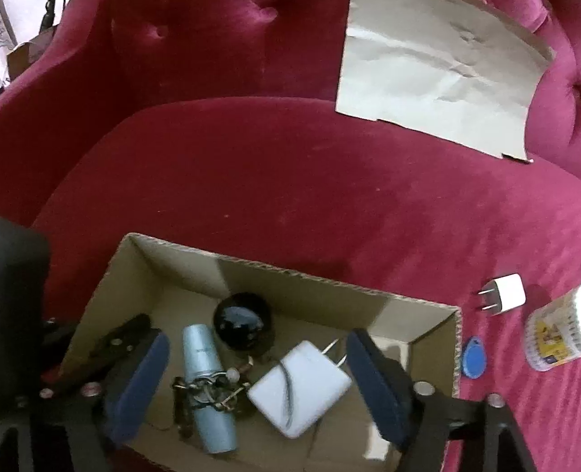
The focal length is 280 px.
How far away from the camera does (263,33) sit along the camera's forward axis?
32.6 cm

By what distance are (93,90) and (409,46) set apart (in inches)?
19.28

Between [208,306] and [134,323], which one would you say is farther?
[208,306]

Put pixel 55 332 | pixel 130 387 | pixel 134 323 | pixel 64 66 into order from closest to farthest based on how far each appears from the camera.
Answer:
pixel 130 387, pixel 55 332, pixel 134 323, pixel 64 66

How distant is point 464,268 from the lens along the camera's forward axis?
21.1 centimetres

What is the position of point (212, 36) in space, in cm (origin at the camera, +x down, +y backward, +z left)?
(-31.2, -33.6, 10.7)

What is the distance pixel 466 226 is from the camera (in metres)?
0.23

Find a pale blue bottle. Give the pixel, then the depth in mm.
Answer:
[215, 431], 129 mm

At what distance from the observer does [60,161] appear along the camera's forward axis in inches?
12.09

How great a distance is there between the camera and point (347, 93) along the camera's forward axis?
12.95 inches

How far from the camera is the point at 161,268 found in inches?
7.36

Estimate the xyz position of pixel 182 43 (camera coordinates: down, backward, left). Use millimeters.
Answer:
(-318, -347, 162)

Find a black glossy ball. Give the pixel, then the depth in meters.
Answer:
(242,319), 0.156 meters

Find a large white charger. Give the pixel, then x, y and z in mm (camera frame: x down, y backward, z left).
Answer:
[300,391], at (88, -140, -8)

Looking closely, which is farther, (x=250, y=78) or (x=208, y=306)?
(x=250, y=78)

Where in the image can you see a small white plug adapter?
[505,295]

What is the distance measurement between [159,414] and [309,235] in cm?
18.6

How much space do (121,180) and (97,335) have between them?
0.741 ft

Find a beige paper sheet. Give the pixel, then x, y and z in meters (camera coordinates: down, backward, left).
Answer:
(436, 76), at (-0.221, -0.298, -0.205)

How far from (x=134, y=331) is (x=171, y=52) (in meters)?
0.43

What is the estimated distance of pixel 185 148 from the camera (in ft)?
1.04

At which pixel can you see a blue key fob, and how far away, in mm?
(474, 358), 167 mm

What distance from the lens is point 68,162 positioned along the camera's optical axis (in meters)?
0.32
